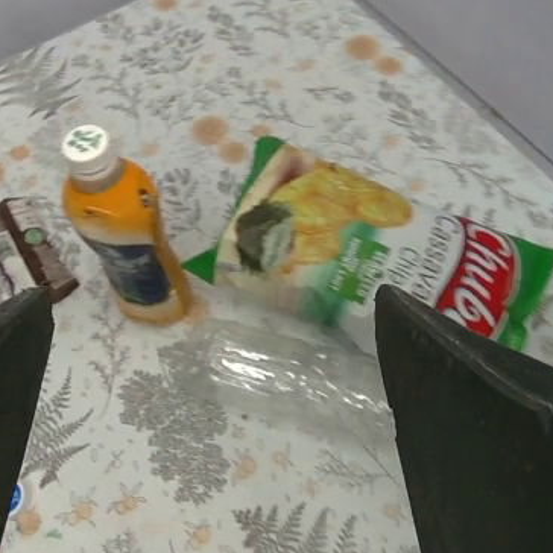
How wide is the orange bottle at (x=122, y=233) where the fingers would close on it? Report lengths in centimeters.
5.4 cm
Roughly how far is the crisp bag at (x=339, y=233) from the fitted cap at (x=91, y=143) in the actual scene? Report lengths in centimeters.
19.5 cm
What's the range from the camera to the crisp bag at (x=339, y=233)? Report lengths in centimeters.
44.4 cm
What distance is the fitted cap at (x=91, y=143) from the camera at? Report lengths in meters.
0.357 m
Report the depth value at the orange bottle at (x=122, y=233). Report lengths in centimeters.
39.2 cm
